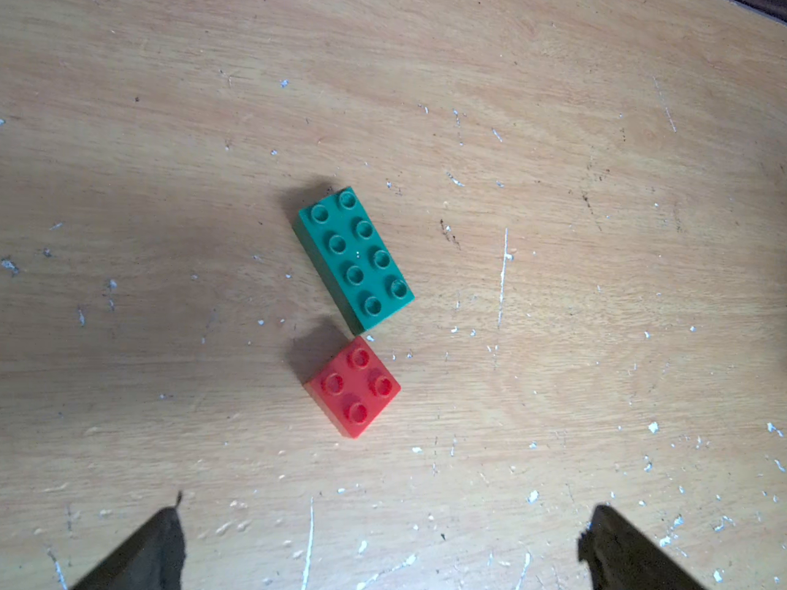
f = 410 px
sensor-to-small green lego brick seen at (335, 231) distance: 20.6 centimeters
the small green lego brick seen at (335, 231) width, estimated: 3.6 centimeters
longest side of the small green lego brick seen at (335, 231): 6.3 centimeters
